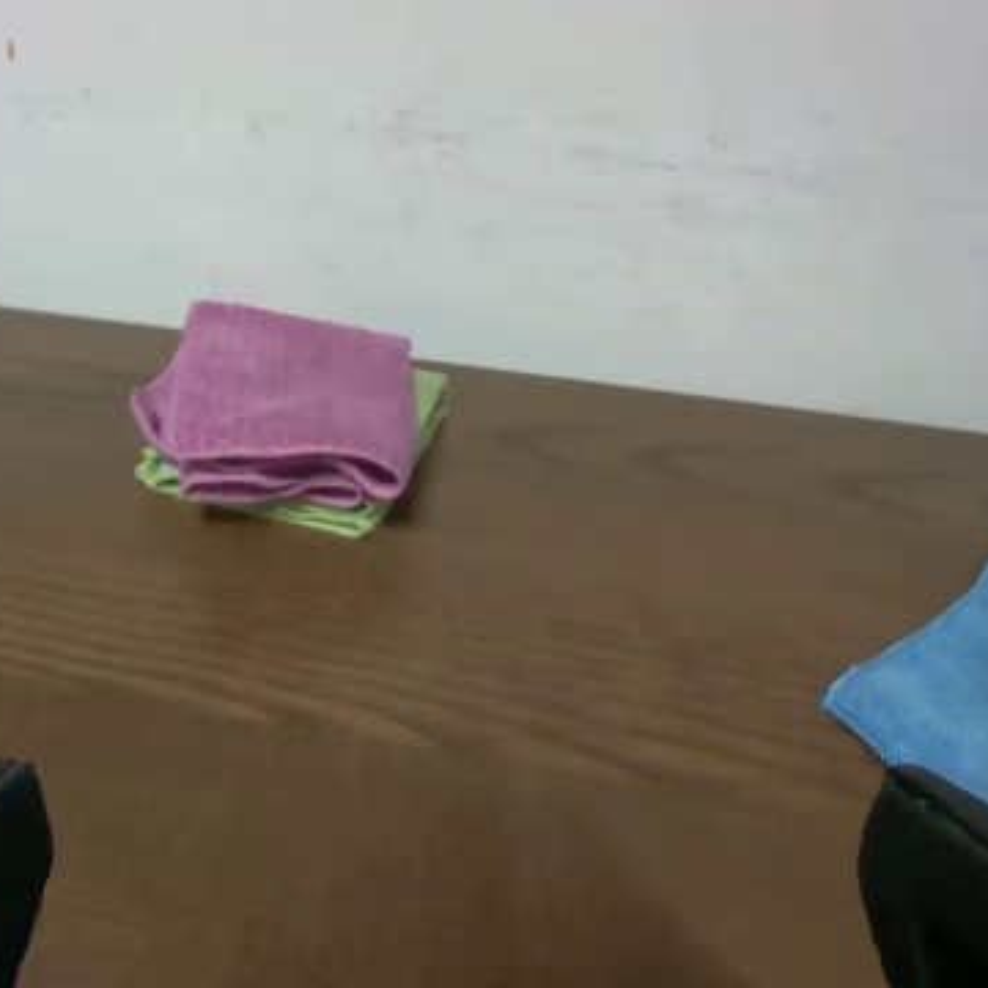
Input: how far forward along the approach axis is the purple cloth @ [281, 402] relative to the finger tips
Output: 33 centimetres.
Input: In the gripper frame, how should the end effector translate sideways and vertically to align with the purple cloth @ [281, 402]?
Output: 8 centimetres left, 8 centimetres down.
